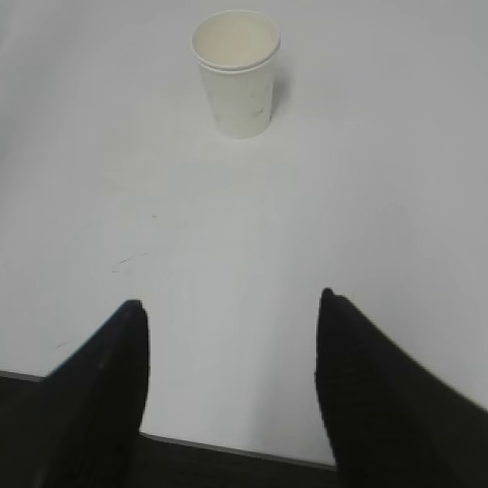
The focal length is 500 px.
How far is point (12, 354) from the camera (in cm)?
35.9
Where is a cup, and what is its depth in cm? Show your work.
Location: (235, 45)
Opposite edges: (200, 74), (273, 74)
Size in the image = 273 - 200 = 73 px
Actual size ≈ 5.9 cm
Depth = focal length · actual size / size in the image = 500 · 5.9 / 73 = 40.4 cm
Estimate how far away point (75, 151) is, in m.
0.468
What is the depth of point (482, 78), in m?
0.483
